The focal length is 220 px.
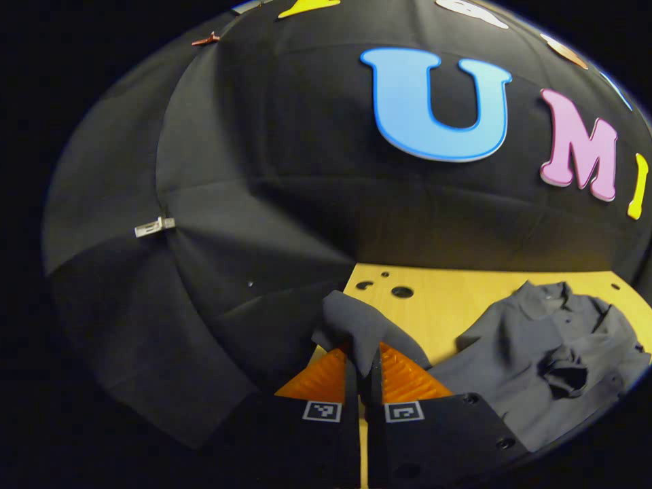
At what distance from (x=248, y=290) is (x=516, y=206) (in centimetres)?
71.7

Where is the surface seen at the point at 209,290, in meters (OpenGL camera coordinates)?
(-0.303, -0.127, -0.488)

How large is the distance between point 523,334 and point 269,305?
0.614 meters

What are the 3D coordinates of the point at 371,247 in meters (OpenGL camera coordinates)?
(0.122, -0.009, -0.579)

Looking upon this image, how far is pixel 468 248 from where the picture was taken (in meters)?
0.479

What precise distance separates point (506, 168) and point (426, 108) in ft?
0.744

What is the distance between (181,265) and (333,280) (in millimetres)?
423

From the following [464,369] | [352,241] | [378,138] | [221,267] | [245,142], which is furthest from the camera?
[352,241]

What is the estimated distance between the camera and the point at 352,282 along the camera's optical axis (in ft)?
1.800

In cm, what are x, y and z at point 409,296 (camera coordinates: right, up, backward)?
(19.1, -13.8, -46.2)

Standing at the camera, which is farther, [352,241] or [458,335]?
[352,241]

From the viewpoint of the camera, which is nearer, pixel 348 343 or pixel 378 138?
pixel 348 343

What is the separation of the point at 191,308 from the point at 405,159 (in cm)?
62.9

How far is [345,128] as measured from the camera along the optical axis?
378 mm

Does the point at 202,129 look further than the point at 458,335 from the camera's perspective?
Yes

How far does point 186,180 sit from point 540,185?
83.1cm

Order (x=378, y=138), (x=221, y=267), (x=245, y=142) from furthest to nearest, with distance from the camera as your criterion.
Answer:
(x=221, y=267) > (x=245, y=142) > (x=378, y=138)

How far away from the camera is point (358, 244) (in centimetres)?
58.3

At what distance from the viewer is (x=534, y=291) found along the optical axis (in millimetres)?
344

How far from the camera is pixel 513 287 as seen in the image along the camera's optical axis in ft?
1.340

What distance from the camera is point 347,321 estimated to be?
0.143m

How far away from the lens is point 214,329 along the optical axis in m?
0.489

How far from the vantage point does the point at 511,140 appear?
0.906 ft
